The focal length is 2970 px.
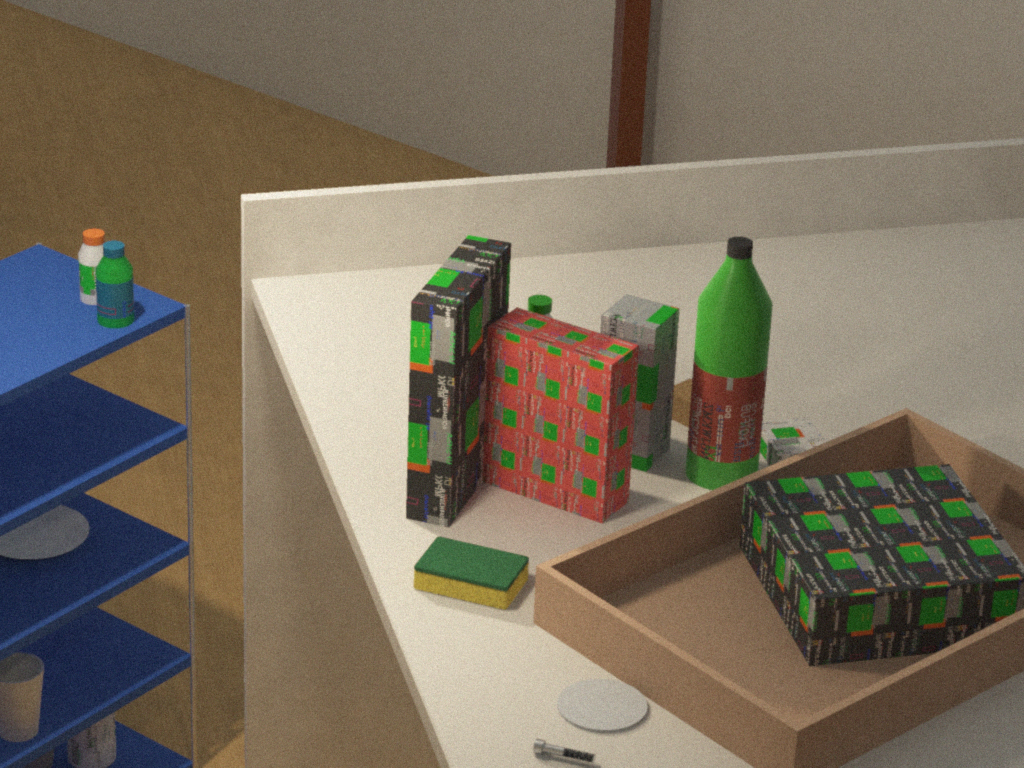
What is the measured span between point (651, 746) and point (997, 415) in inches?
34.82

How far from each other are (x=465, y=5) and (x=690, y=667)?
361.3cm

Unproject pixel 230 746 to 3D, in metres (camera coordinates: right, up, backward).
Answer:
(-0.443, -0.571, -4.671)

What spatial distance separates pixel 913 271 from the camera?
162.26 inches

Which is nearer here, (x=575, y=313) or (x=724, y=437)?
(x=724, y=437)

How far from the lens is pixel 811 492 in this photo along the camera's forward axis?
3.389 m

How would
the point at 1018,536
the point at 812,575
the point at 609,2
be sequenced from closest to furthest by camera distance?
1. the point at 812,575
2. the point at 1018,536
3. the point at 609,2

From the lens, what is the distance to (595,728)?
3.108 meters

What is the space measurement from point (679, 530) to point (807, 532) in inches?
6.19

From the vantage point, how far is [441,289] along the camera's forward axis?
11.064 feet

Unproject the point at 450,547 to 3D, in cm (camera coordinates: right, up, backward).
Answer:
(-7.0, -18.6, -336.6)

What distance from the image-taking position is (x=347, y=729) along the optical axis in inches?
173.78

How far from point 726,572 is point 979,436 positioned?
486 mm

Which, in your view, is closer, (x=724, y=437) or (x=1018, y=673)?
(x=1018, y=673)

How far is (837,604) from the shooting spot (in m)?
3.197

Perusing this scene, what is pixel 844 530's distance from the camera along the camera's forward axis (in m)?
3.317

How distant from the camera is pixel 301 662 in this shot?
4.337 meters
